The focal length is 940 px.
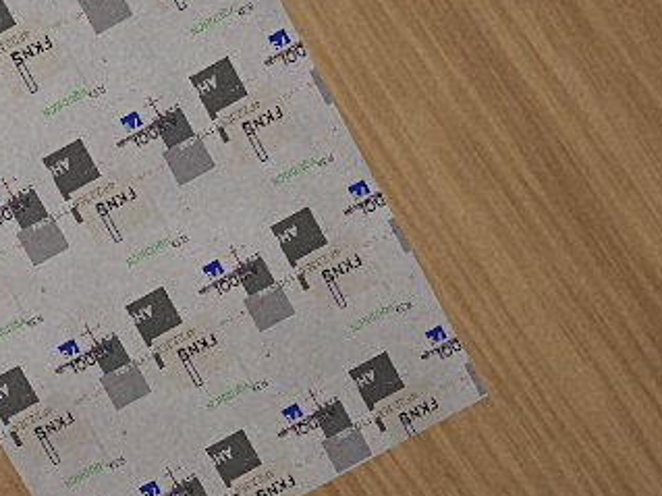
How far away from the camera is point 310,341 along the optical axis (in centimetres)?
43.4

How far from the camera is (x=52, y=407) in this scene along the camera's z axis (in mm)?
425

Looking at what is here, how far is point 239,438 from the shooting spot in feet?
1.416

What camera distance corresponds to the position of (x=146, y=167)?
42.8 centimetres

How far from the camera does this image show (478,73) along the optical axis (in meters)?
0.441
